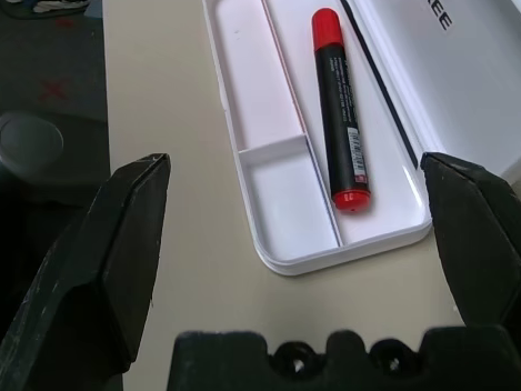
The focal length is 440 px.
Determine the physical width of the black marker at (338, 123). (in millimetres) 17
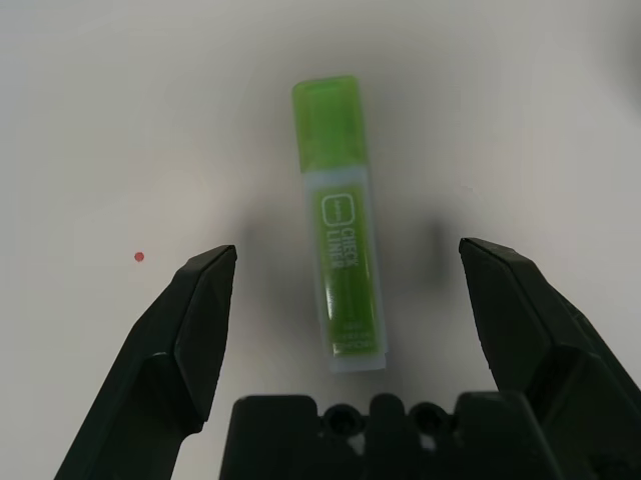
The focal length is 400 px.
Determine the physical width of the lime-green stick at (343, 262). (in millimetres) 21
